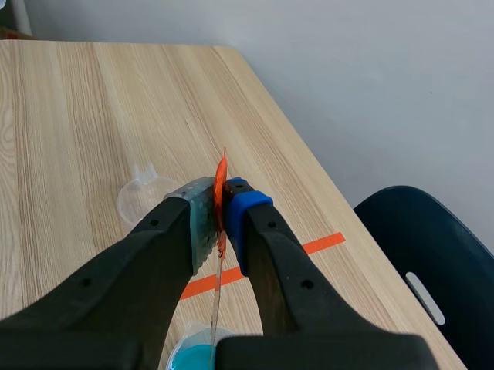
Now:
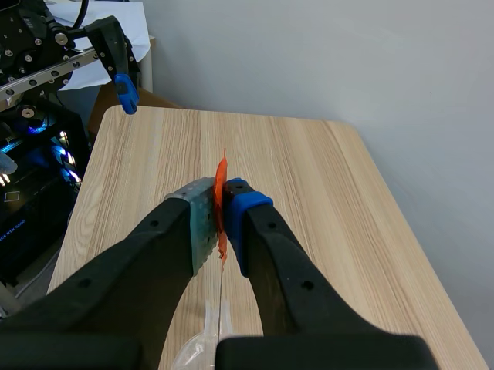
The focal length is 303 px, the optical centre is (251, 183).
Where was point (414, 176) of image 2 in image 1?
[289, 86]
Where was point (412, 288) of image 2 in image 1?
[289, 154]
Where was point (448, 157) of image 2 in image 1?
[311, 66]
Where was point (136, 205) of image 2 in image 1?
[51, 122]
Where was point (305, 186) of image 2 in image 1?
[201, 96]
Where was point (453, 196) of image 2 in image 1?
[319, 98]
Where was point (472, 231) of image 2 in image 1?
[337, 125]
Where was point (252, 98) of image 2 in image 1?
[142, 32]
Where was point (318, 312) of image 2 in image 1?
on the gripper
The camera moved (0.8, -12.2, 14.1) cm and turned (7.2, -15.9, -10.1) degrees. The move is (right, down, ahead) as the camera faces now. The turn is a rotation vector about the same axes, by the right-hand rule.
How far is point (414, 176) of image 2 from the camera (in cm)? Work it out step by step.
In image 1: (289, 86)
Lens distortion: small
Without the rotation = (289, 86) rotated by (-7.2, 15.9, 10.1) degrees = (391, 136)
Disparity in y = 136 - 176 = -40 px
Pixels from centre = 136 - 183 = -47 px
Depth = (focal length * move down - pixels from centre * move ahead) / disparity = (303 * (-12.2) - (-47) * 14.1) / (-40) = (-3696.6 - (-662.7)) / (-40) = -3033.9 / (-40) = 75.8 cm
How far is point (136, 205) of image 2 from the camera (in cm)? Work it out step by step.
In image 1: (51, 122)
Lens distortion: small
Without the rotation = (51, 122) rotated by (-7.2, 15.9, 10.1) degrees = (166, 143)
Disparity in y = 143 - 205 = -62 px
Pixels from centre = 143 - 183 = -40 px
Depth = (focal length * move down - pixels from centre * move ahead) / disparity = (303 * (-12.2) - (-40) * 14.1) / (-62) = (-3696.6 - (-564)) / (-62) = -3132.6 / (-62) = 50.5 cm
